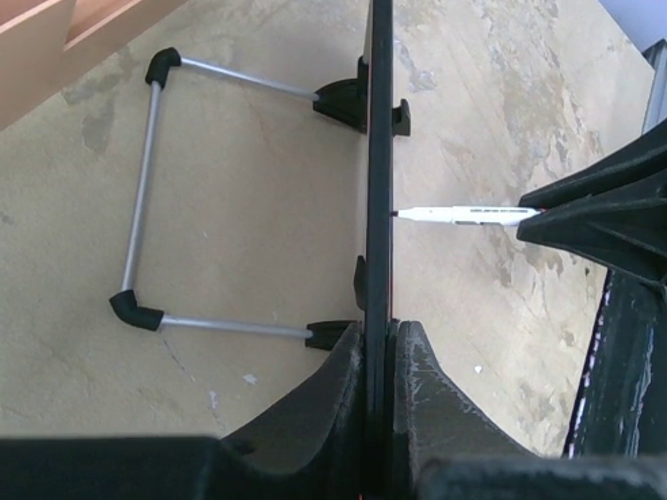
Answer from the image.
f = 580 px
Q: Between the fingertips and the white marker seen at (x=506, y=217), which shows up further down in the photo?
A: the fingertips
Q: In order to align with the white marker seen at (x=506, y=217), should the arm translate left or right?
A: right
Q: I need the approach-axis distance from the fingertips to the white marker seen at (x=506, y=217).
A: 13.8 centimeters
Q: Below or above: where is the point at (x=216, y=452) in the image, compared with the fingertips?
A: below
